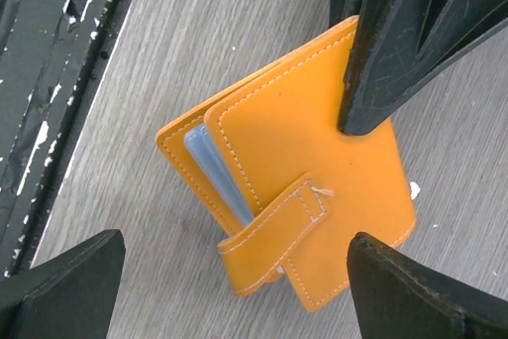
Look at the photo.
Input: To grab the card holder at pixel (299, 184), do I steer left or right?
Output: Right
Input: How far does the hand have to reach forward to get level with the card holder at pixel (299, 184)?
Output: 2.1cm
